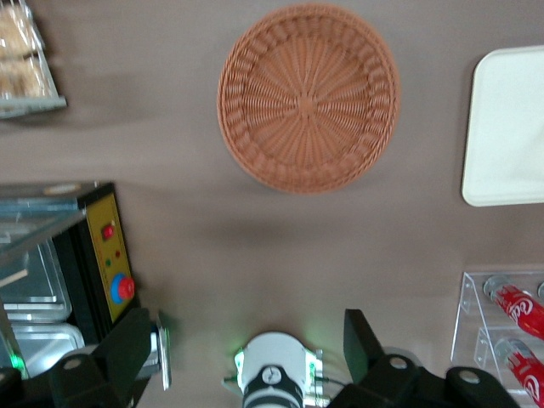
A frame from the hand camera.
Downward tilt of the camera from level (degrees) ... 71
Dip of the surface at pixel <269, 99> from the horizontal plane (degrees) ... 0
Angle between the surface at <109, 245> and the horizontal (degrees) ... 88
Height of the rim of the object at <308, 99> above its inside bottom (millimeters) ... 46
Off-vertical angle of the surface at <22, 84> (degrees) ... 85
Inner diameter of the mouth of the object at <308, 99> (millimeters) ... 275
